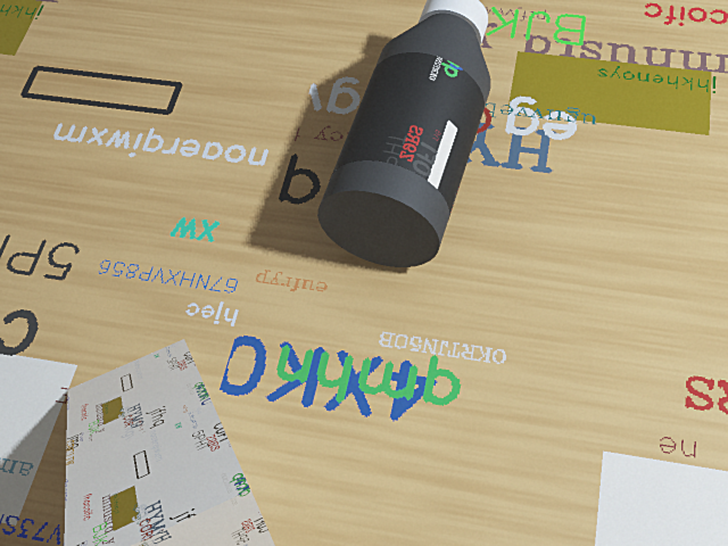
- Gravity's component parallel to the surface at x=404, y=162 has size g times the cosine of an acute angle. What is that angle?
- 75°
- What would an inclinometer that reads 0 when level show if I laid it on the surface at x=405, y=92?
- 6°
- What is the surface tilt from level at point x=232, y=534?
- 90°
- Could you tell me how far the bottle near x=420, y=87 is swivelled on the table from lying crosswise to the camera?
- 73°
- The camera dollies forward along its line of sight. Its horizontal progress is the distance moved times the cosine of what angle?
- 58°
